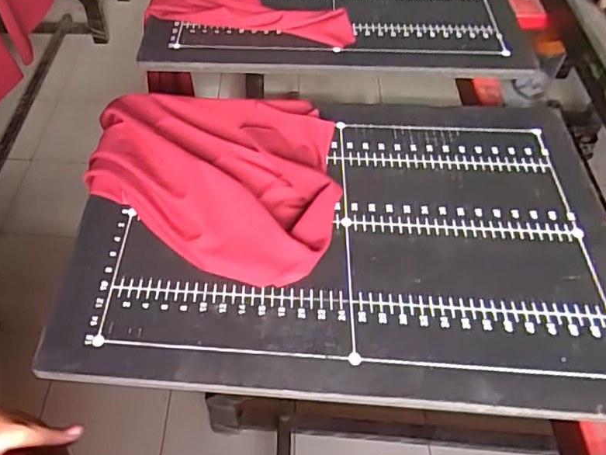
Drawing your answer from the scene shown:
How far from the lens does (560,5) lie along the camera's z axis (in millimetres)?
1031

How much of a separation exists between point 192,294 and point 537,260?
0.369 metres

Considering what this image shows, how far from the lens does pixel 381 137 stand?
0.720m

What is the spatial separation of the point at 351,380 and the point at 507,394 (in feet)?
0.453

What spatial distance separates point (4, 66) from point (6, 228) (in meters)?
0.732

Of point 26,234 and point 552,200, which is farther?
point 26,234

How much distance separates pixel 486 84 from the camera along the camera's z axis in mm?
869

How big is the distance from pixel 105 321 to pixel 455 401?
344mm

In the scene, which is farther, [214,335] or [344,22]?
[344,22]

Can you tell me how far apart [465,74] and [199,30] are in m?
0.436

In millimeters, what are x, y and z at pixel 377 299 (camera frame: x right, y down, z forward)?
(73, 71, 577)

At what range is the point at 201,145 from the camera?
67.1 centimetres

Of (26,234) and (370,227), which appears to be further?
(26,234)

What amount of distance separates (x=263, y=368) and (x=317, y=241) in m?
0.147

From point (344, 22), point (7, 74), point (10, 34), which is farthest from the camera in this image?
point (10, 34)

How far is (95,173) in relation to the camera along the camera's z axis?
642 millimetres

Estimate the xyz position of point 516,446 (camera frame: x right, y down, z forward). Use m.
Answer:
(0.476, 0.491, 1.363)

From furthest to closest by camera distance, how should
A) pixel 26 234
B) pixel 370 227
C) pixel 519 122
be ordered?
pixel 26 234
pixel 519 122
pixel 370 227

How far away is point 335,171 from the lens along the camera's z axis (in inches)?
27.47

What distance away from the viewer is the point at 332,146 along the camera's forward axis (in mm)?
703

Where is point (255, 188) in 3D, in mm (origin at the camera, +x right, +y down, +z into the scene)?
(-59, -48, 647)

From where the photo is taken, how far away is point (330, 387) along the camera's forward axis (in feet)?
1.706

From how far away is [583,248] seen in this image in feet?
2.084
